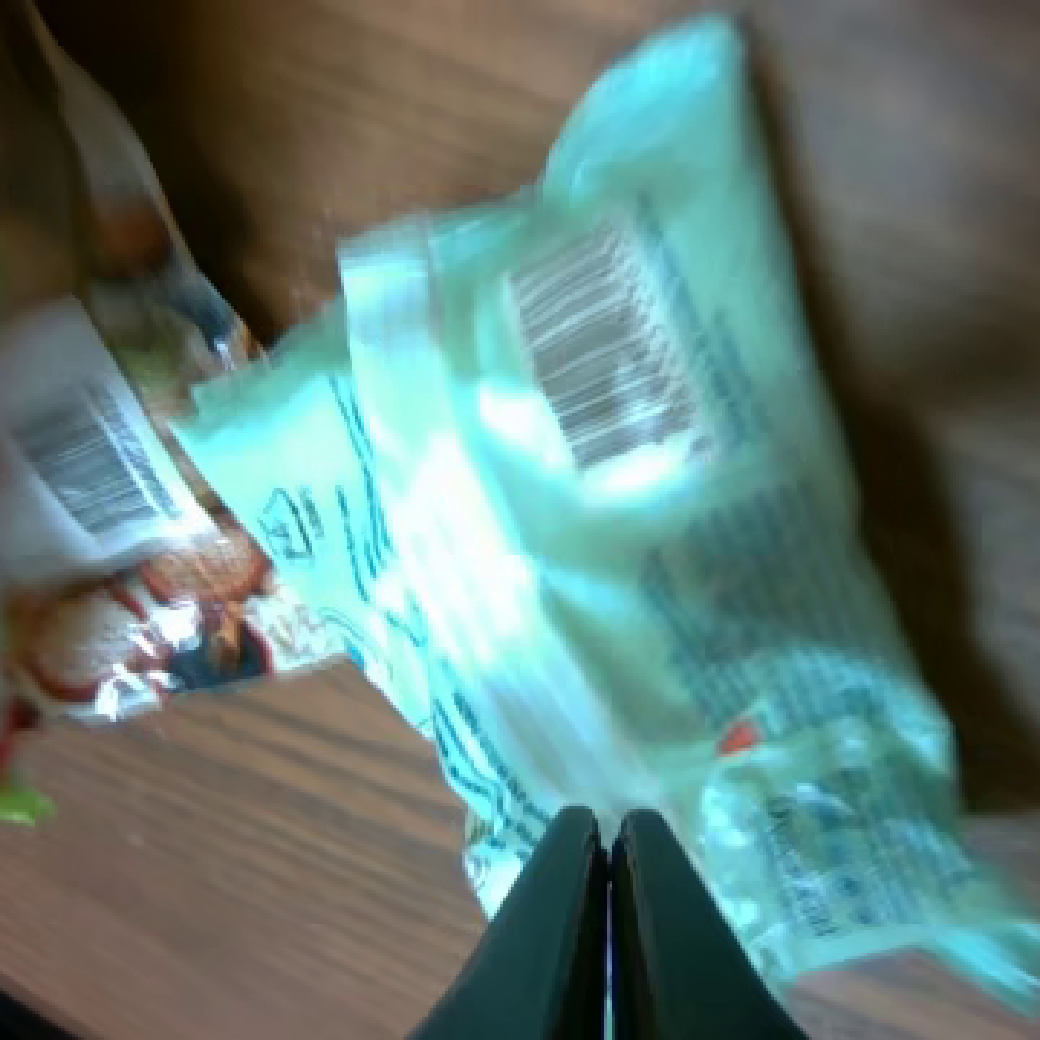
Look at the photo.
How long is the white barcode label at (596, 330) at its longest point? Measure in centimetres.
About 2.2 cm
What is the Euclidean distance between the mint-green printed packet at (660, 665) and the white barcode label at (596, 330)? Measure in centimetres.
About 3.7 cm
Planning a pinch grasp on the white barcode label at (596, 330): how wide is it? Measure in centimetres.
About 1.5 cm
